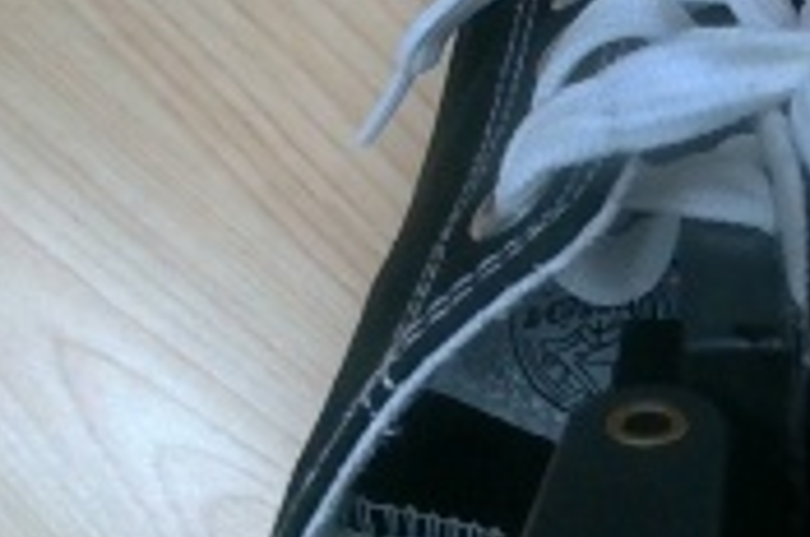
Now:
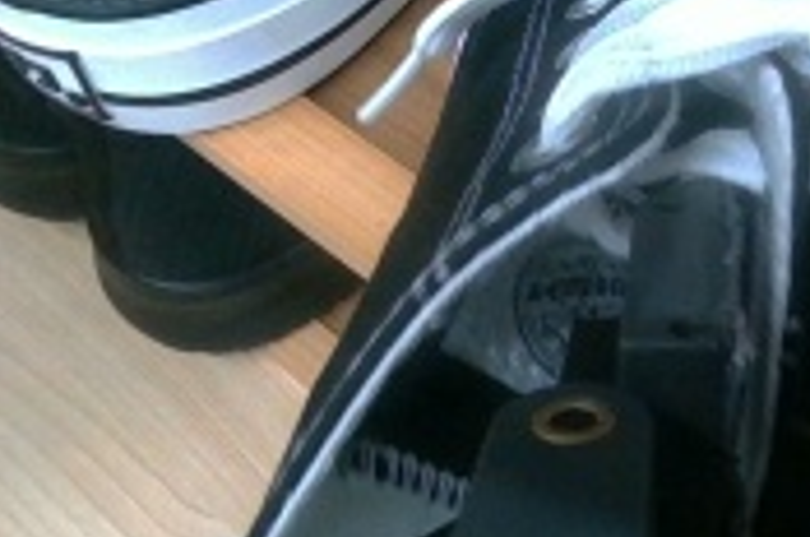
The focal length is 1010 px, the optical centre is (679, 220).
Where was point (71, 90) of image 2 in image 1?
out of view
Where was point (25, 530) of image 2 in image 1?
out of view
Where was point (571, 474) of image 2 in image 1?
on the gripper
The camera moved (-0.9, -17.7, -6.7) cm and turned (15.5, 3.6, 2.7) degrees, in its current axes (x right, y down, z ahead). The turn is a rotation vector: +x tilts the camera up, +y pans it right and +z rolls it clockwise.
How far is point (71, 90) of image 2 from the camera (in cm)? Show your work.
Same point in image 1: out of view, so can't triangulate
Depth by eye ≈ 17.7 cm
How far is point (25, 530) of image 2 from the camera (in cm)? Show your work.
Same point in image 1: out of view, so can't triangulate
Depth by eye ≈ 33.5 cm
